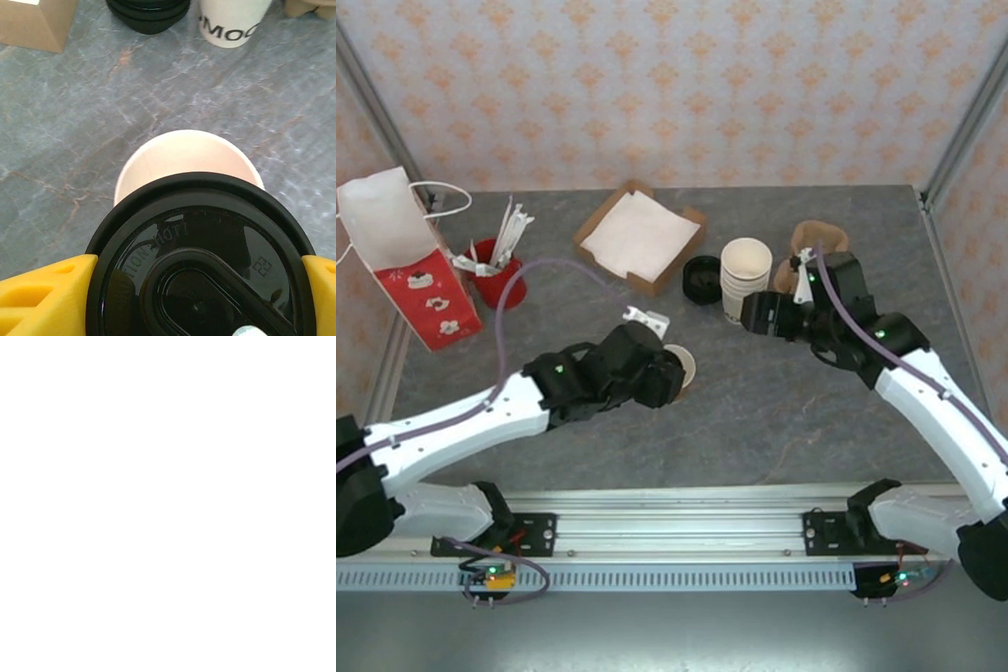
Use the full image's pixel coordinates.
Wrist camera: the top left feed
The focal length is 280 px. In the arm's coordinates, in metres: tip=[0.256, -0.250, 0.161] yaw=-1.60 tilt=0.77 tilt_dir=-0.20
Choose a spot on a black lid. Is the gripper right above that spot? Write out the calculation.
Black lid: pixel (199, 245)
Where the gripper would land: (198, 270)
Offset right in the image ≈ -0.001 m
Offset up in the image ≈ 0.008 m
Image right, in the arm's axes = (cos(yaw), sin(yaw)) = (cos(-1.60), sin(-1.60)) = (-0.029, -1.000)
Image up, in the arm's axes = (-sin(yaw), cos(yaw)) = (1.000, -0.029)
Move = offset right × image right + offset up × image up = -0.001 × (-0.029, -1.000) + 0.008 × (1.000, -0.029) = (0.008, 0.001) m
Goal = tip + move = (0.256, -0.250) + (0.008, 0.001) = (0.264, -0.249) m
Length of the move = √(0.008² + 0.001²) = 0.008 m
Lined up (within 0.02 m)? 0.008 < 0.02, so yes
